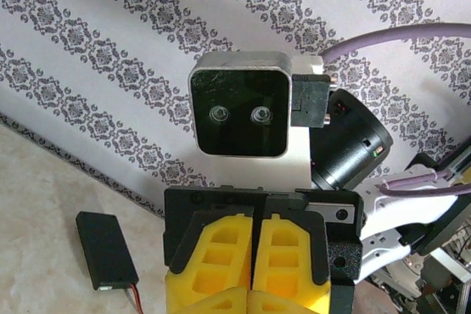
For the small flat black module, the width is 67 mm.
The estimated depth of the small flat black module from the camera is 532 mm.
